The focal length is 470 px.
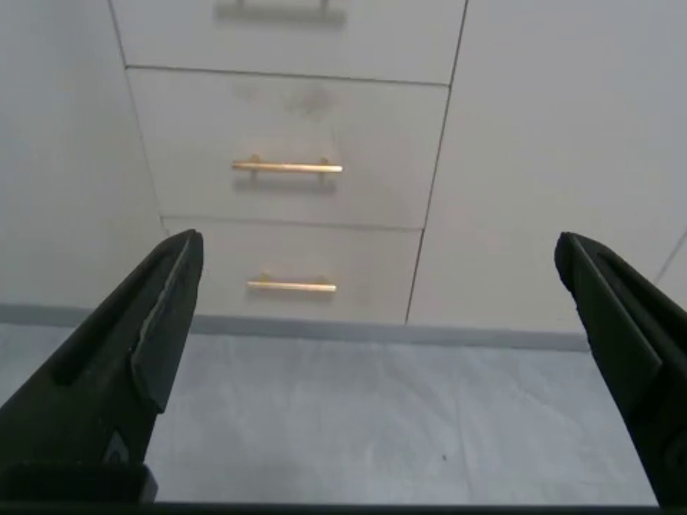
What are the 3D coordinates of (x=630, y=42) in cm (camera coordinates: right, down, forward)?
(34.3, -25.8, 54.6)

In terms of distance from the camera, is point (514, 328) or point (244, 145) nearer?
point (244, 145)

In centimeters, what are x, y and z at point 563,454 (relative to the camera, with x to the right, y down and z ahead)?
(37.7, 33.8, 78.9)

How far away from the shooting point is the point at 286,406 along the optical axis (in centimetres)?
82.9

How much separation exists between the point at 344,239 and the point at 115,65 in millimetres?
387

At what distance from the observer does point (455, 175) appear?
2.169ft

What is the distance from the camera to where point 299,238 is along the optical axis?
2.403 ft

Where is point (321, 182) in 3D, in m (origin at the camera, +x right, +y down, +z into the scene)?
(-0.032, -0.107, 0.668)

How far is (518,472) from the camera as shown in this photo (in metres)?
0.766

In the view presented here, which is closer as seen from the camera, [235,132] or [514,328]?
[235,132]

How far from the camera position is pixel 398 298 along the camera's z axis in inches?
32.26

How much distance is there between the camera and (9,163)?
2.202ft

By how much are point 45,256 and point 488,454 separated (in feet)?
2.708

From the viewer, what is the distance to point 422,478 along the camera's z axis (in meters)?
0.750

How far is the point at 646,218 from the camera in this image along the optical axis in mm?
720

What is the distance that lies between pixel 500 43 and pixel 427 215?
10.01 inches

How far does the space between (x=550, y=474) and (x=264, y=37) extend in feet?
2.597

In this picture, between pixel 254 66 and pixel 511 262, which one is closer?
pixel 254 66

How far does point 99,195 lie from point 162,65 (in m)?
0.241

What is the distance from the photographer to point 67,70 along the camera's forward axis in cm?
57.5

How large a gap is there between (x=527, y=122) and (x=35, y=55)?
62.5 cm
